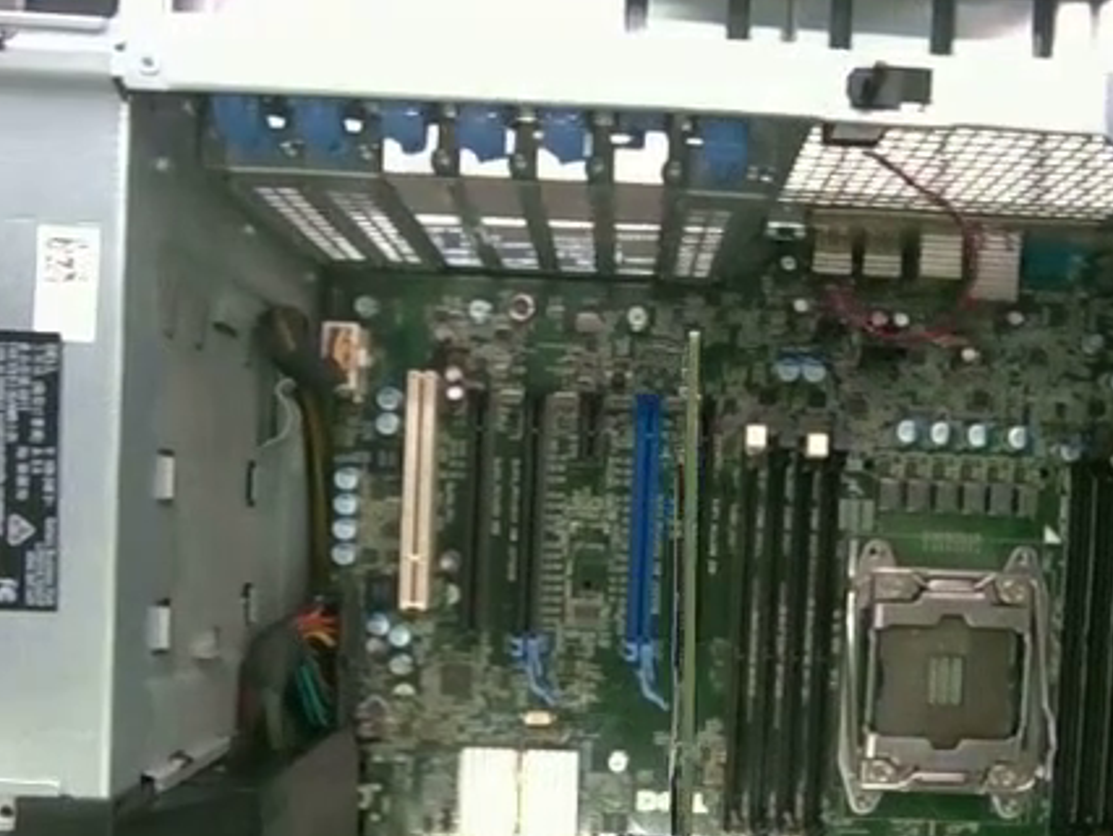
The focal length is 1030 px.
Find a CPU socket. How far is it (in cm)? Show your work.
Position in the image: (947, 670)
Opposite edges: (945, 570), (945, 790)
Size in the image = 790 - 570 = 220 px
Actual size ≈ 8.3 cm
Depth = focal length · actual size / size in the image = 1030 · 8.3 / 220 = 38.9 cm
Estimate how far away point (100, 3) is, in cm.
27.0
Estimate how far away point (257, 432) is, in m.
0.329
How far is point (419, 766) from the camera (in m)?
0.388
